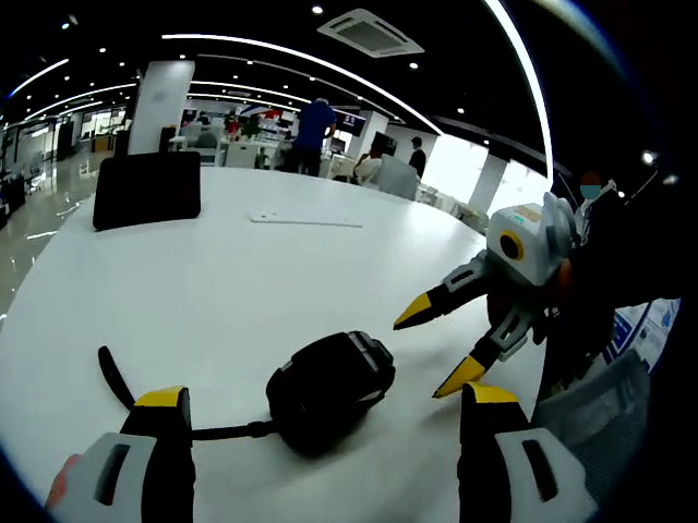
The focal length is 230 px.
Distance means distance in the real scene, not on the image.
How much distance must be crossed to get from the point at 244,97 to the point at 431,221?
258.54 inches

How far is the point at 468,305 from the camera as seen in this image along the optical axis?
0.416 metres

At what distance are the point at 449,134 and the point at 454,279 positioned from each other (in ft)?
23.036

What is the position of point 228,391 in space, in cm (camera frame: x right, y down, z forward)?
(-8.8, 9.3, 15.9)

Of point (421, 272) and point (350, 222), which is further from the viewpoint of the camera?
point (350, 222)

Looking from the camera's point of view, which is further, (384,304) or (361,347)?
(384,304)

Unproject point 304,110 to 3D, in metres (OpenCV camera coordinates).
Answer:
(-0.406, -2.144, 2.397)

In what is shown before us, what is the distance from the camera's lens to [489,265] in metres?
0.201

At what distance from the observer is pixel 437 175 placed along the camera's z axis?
5658 millimetres

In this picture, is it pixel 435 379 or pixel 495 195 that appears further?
pixel 495 195

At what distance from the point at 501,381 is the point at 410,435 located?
0.639 ft

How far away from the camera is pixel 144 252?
0.253 meters

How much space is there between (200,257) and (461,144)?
6.798 meters

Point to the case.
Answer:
(333, 382)

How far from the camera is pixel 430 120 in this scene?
470.6 centimetres

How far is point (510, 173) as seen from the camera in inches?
157.57

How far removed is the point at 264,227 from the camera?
0.429 metres

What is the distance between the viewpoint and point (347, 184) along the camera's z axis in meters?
1.137
